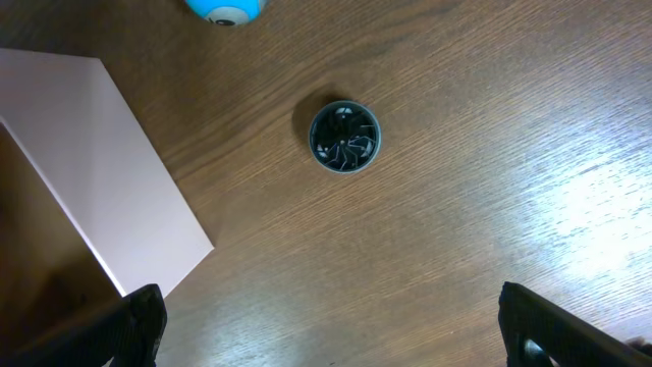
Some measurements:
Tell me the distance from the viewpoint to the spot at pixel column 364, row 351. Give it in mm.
315 millimeters
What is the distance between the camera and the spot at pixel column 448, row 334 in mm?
297 millimeters
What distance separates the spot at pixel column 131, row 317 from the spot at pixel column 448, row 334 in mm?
290 millimeters
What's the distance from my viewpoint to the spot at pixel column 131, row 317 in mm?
80 millimeters
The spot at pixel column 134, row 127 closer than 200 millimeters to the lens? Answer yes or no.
no
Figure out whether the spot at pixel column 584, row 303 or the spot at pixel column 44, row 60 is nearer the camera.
the spot at pixel column 44, row 60
